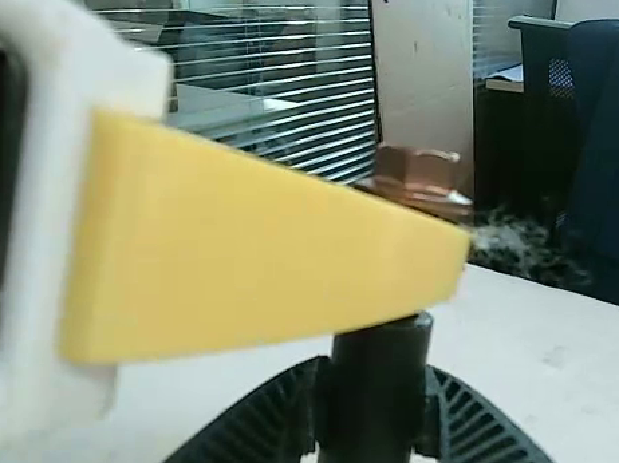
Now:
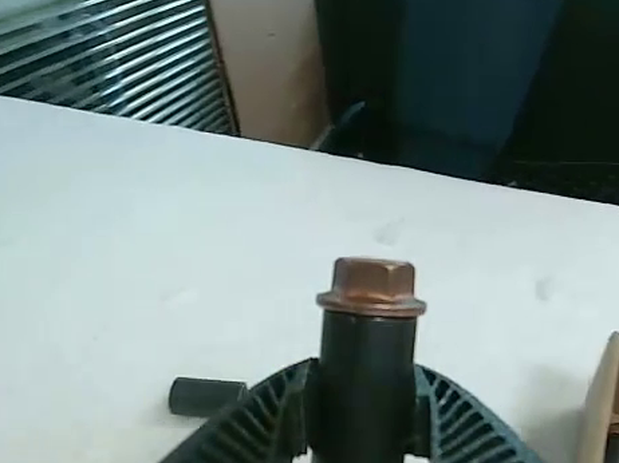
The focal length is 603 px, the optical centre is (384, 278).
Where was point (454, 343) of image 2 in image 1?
out of view
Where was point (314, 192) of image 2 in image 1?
[476, 304]
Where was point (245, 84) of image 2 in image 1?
hidden
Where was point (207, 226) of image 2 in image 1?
hidden
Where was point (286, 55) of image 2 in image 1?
hidden
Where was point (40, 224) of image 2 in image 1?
hidden
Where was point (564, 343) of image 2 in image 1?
out of view
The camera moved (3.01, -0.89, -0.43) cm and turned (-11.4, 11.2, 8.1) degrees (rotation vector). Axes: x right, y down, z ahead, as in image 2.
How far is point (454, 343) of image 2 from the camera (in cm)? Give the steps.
Same point in image 1: out of view, so can't triangulate
Depth ≈ 33.6 cm
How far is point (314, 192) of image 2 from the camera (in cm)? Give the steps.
Same point in image 1: (476, 304)
Lens distortion: small
Without the rotation = (476, 304) rotated by (11.4, -11.2, -8.1) degrees = (352, 179)
Disparity in x = 352 − 314 = 38 px
Pixels from centre = 352 − 384 = -32 px
Depth = (focal length × move right − pixels from centre × move ahead) / disparity = (603 × 3.01 − (-32) × (-0.43)) / 38 = (1815.03 − 13.76) / 38 = 1801.27 / 38 = 47.4 cm
